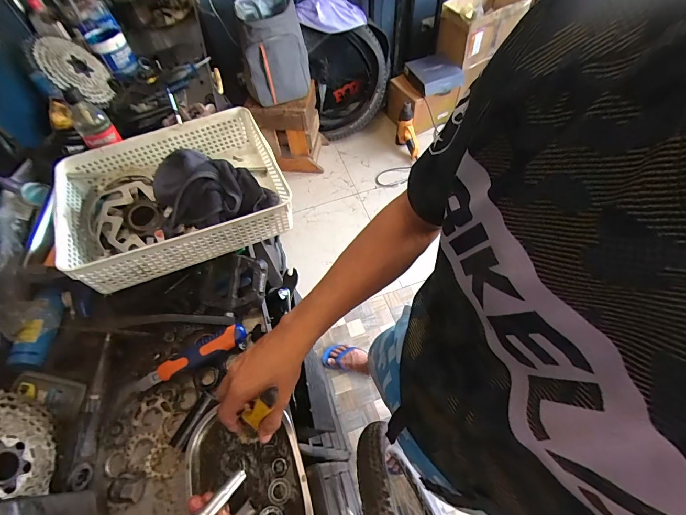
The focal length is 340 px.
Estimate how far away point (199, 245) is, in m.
0.509
